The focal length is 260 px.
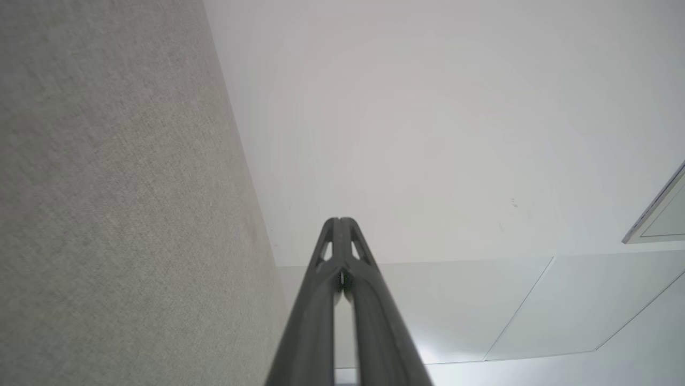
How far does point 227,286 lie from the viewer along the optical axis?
30.9 centimetres

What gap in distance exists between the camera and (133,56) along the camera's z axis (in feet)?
0.588

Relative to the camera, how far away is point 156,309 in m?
0.190

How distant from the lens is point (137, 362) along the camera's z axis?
172 mm

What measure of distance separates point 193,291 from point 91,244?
11.5cm

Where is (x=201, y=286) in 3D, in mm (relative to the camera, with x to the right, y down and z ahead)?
(-135, 98, 250)

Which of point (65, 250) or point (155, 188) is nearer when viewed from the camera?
point (65, 250)

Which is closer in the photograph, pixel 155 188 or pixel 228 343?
pixel 155 188

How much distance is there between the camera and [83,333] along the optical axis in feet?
0.445

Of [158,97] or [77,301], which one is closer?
[77,301]

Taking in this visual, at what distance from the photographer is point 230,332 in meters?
0.309

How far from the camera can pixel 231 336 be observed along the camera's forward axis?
0.315m

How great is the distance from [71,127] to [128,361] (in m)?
0.150

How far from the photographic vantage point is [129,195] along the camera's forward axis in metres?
0.170

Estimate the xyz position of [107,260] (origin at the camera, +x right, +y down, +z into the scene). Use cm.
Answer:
(-14.0, 4.6, 15.2)

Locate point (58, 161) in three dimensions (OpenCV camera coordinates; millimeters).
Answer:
(-144, -11, 126)

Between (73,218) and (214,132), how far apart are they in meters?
0.182

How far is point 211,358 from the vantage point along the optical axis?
0.871 feet

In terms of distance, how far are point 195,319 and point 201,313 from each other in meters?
0.011

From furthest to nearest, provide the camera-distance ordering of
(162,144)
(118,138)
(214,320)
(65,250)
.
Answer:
1. (214,320)
2. (162,144)
3. (118,138)
4. (65,250)

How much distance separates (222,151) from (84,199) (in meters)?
0.182

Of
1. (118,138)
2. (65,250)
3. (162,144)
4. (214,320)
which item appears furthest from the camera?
(214,320)

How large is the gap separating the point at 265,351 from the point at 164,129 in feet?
1.333
